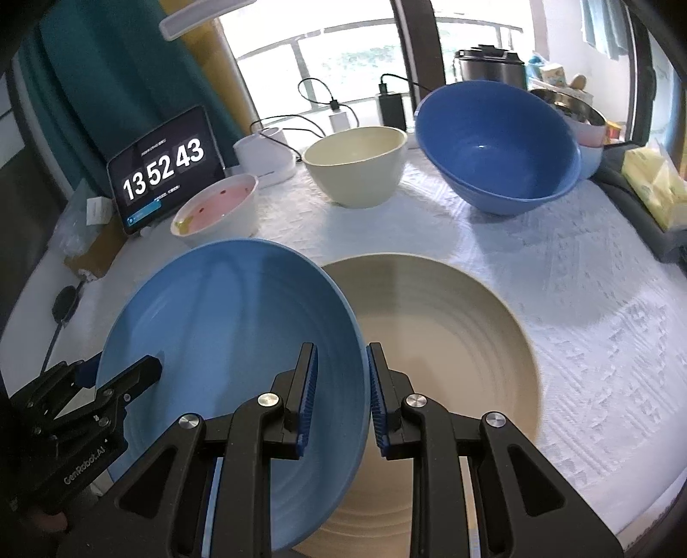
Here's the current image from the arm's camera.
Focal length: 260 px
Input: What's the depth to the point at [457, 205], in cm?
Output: I'd estimate 25.3 centimeters.
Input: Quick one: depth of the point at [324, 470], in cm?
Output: 9.0 centimeters from the camera.
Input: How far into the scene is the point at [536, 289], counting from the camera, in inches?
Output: Maybe 6.5 inches.
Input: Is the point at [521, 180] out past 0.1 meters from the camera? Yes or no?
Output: yes
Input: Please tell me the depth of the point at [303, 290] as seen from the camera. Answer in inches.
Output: Roughly 5.6 inches.
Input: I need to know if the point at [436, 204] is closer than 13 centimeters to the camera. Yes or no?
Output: no
